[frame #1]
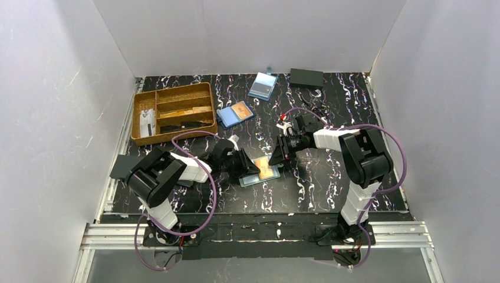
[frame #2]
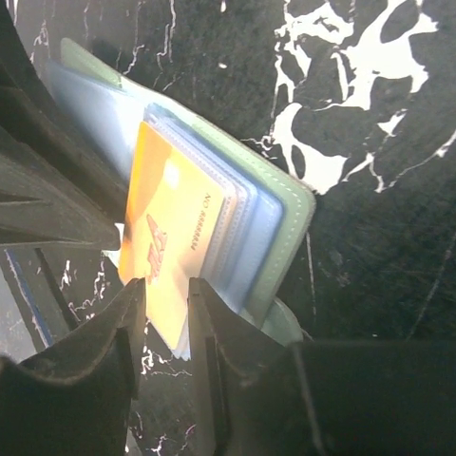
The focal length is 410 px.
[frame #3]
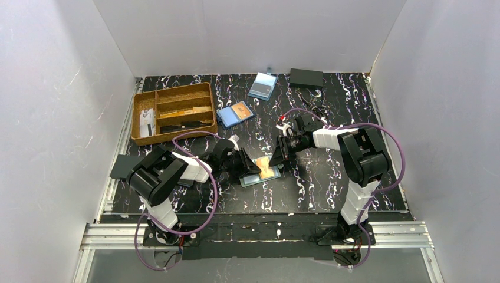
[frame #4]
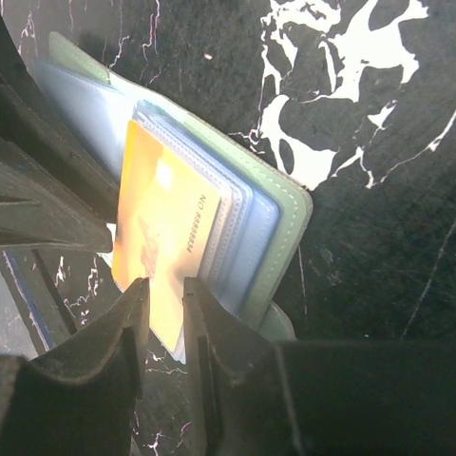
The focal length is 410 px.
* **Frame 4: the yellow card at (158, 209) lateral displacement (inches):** 0.1 left
